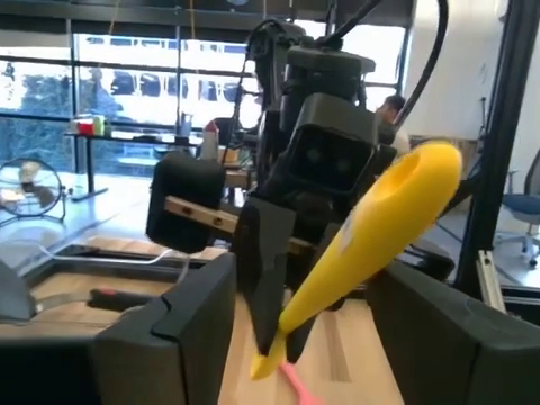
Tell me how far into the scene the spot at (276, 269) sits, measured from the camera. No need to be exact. 0.2 m
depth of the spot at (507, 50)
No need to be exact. 0.5 m
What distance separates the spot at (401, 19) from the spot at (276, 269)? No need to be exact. 4.7 m
